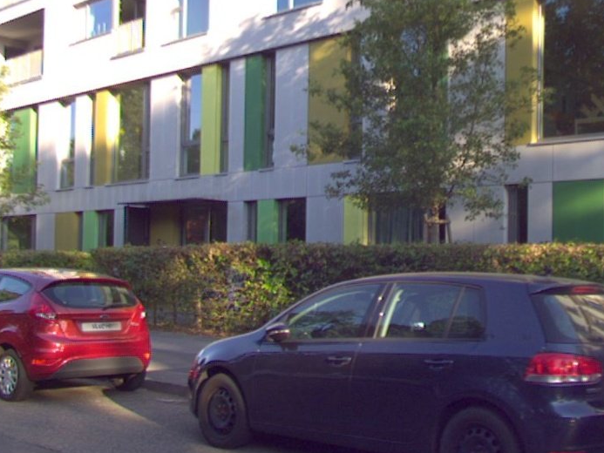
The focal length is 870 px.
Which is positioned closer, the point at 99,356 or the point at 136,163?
the point at 99,356

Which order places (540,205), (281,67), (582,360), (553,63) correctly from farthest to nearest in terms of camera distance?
(281,67), (553,63), (540,205), (582,360)

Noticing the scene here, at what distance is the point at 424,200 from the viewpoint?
15653 millimetres

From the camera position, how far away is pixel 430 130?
527 inches

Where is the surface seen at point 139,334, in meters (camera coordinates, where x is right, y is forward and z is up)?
(-1.88, 10.30, -1.23)

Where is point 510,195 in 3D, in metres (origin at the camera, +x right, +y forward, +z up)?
(4.22, 17.29, 0.60)

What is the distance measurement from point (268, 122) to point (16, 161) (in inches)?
508

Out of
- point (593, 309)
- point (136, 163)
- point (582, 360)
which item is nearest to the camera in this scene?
point (582, 360)

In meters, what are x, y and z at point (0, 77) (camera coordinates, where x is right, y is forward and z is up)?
(-11.05, 33.08, 5.36)

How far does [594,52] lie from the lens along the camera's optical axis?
19.3m

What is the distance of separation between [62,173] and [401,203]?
1766cm

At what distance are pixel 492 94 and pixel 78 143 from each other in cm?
1613

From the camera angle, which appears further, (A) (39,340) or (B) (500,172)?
(B) (500,172)

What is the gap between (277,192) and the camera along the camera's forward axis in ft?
72.1

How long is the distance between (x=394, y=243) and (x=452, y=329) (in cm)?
813

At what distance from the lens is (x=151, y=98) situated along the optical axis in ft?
85.4

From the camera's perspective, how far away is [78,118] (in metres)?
28.9

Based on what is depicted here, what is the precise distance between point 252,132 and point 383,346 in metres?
17.1

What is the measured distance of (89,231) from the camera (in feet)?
92.2

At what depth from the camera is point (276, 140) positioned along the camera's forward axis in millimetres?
22036

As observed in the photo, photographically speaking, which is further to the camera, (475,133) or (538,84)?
(475,133)

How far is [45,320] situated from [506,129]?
8.30 meters

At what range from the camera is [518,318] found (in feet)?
17.9
